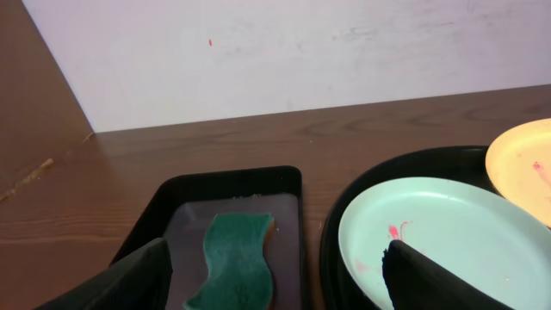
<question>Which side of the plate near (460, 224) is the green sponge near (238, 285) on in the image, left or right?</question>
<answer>Left</answer>
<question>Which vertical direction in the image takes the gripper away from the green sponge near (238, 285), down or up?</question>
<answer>Up</answer>
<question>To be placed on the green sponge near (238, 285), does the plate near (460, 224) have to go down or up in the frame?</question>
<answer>Down</answer>
